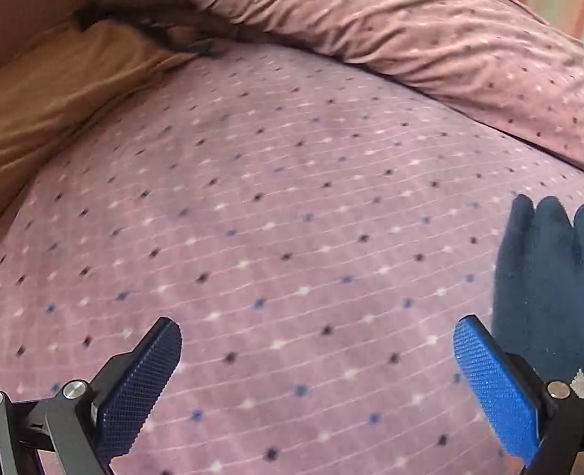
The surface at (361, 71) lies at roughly 0.505 m from the camera.
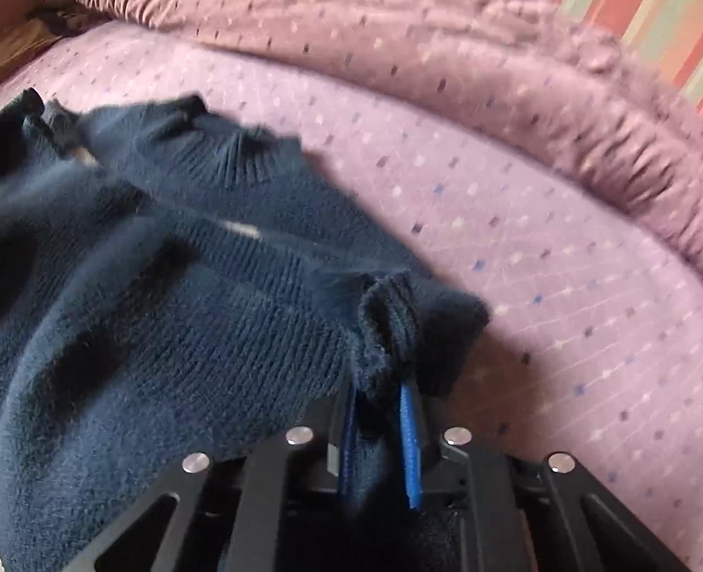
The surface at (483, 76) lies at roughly 0.280 m from the camera.
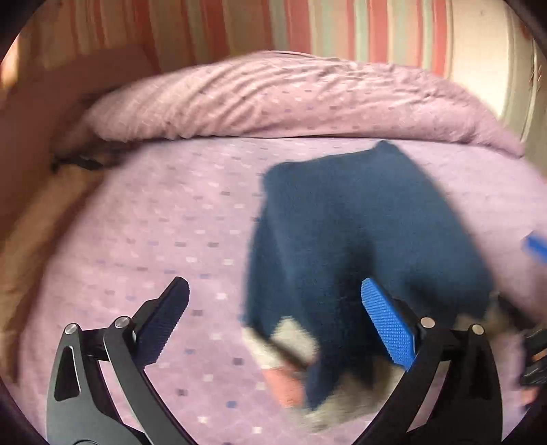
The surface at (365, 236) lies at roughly 0.168 m from the camera.
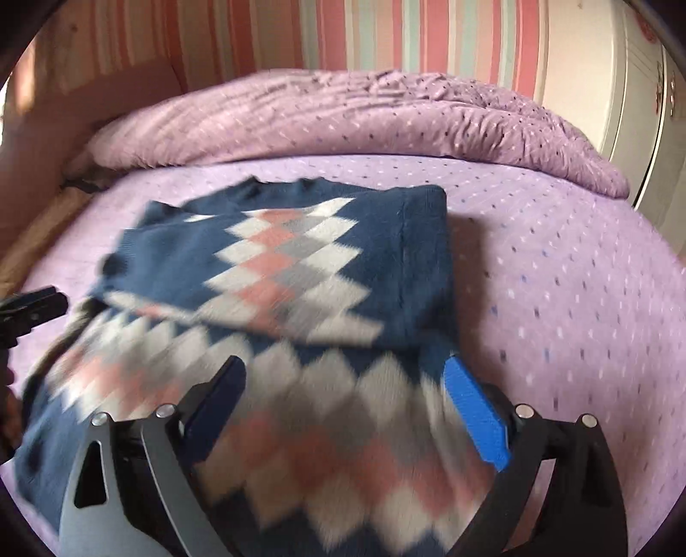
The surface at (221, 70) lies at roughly 1.076 m from the camera.
